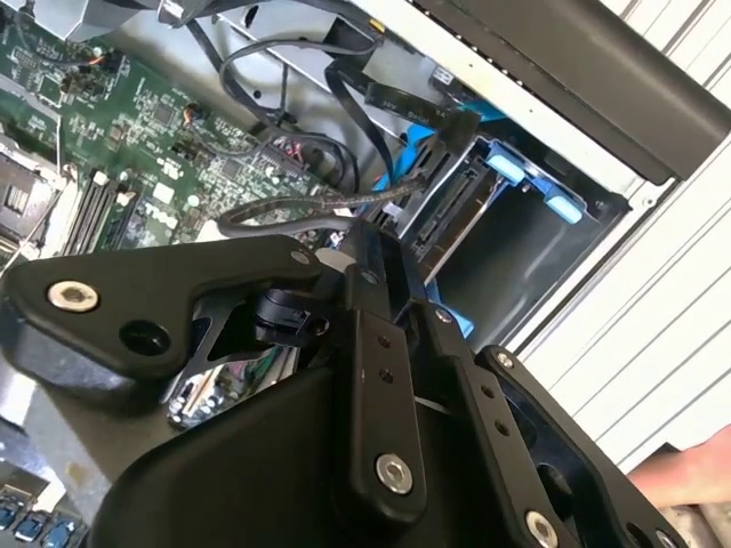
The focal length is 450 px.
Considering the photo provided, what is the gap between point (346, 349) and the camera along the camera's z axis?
3.59 inches

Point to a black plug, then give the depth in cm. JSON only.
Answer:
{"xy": [451, 125], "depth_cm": 13.9}

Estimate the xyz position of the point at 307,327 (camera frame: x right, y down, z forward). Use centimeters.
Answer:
(-1.4, 1.4, 11.2)

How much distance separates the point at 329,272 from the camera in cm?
12.1

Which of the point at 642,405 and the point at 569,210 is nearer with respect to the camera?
the point at 569,210

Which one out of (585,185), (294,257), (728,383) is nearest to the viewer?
(294,257)

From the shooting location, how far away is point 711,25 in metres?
0.29

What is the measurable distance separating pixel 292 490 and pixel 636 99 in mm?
176

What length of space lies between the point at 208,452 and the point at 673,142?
188mm

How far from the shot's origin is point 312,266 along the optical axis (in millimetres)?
112

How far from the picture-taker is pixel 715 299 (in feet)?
1.20

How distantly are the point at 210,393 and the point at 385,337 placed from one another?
0.35 metres

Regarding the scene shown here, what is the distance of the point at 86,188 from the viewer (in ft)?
1.11

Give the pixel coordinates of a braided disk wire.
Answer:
(292, 202)

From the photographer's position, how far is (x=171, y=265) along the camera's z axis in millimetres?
87

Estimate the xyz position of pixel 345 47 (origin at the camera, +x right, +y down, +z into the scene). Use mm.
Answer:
(-9, -112, 224)

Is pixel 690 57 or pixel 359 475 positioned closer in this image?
pixel 359 475

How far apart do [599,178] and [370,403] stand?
0.15 m

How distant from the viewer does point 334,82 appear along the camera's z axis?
8.34 inches
